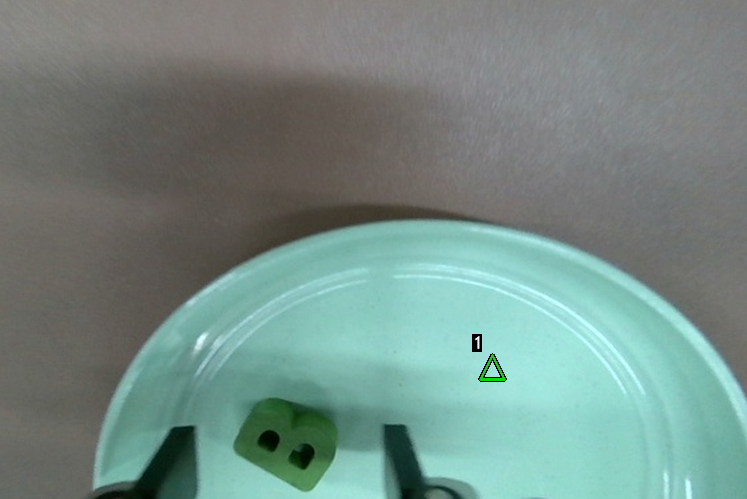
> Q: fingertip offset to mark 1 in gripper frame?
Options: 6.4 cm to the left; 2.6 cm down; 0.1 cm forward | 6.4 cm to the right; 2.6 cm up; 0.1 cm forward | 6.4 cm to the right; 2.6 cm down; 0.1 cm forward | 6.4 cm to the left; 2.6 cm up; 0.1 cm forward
6.4 cm to the right; 2.6 cm up; 0.1 cm forward
